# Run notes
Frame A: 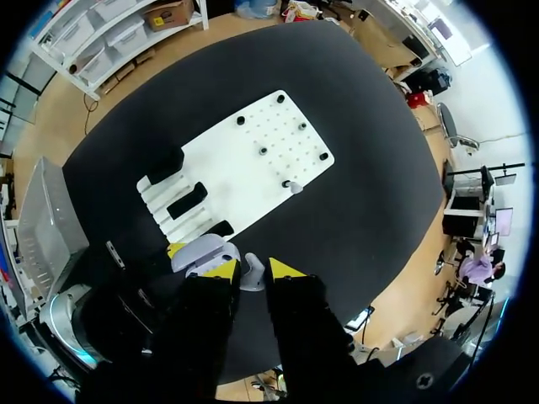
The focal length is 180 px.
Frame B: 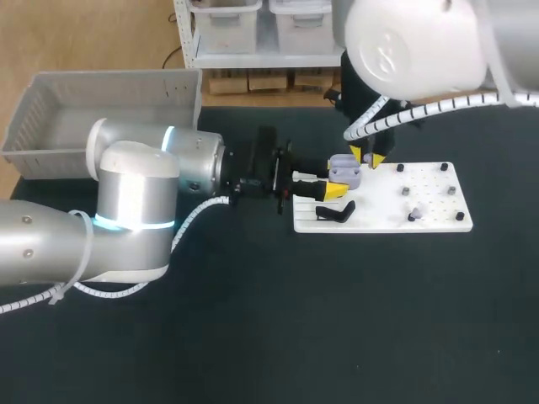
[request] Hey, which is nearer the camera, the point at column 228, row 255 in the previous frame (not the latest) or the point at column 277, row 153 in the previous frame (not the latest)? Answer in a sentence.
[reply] That would be the point at column 228, row 255 in the previous frame (not the latest).
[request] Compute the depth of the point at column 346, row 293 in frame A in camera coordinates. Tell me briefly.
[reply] Approximately 28.7 cm.
